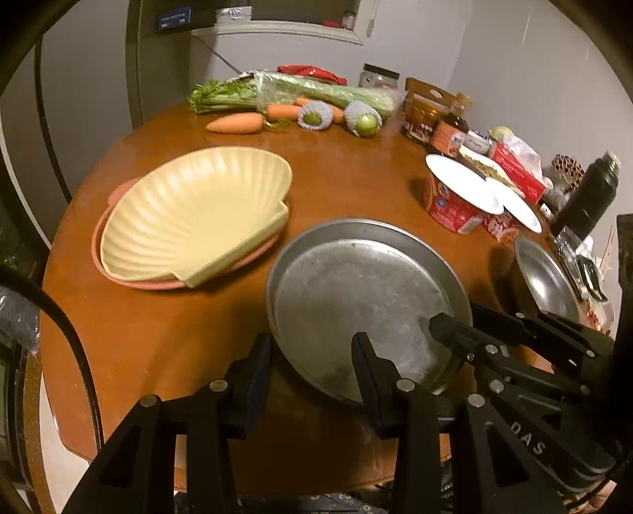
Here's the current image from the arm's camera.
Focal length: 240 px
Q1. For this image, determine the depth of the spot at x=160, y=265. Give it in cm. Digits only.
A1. 14.1

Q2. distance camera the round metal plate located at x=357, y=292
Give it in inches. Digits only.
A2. 6.4

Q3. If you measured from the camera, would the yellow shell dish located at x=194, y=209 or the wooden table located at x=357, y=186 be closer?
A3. yellow shell dish

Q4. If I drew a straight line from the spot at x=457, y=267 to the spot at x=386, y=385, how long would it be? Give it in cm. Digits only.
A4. 18.1

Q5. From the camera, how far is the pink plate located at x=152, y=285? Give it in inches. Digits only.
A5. 4.4

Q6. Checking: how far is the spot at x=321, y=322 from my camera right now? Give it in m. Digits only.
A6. 0.145

